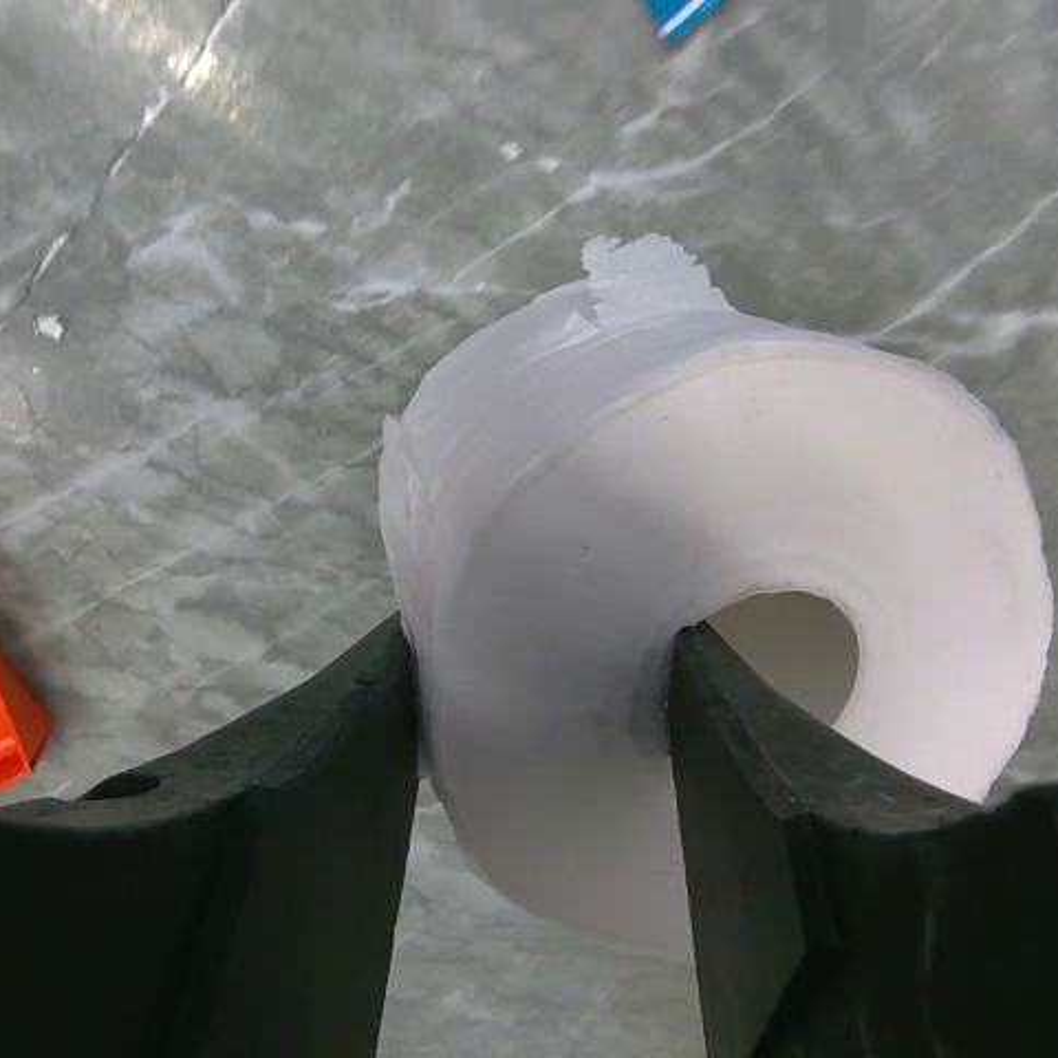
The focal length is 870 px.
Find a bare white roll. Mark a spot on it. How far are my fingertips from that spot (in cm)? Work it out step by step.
Where the fingertips would meet: at (547, 631), depth ≈ 14.9 cm
Bare white roll: at (638, 457), depth ≈ 12.4 cm
Ahead = object depth − fingertip depth = 12.4 − 14.9 = -2.5 cm
Right of the fingertips ≈ 1.4 cm
Down from the fingertips ≈ -2.8 cm
Total distance = √(ahead² + right² + down²) = √((-2.5)² + 1.4² + (-2.8)²) = 4.0 cm
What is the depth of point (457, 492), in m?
0.13
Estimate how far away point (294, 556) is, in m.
0.24
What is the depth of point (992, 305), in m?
0.28
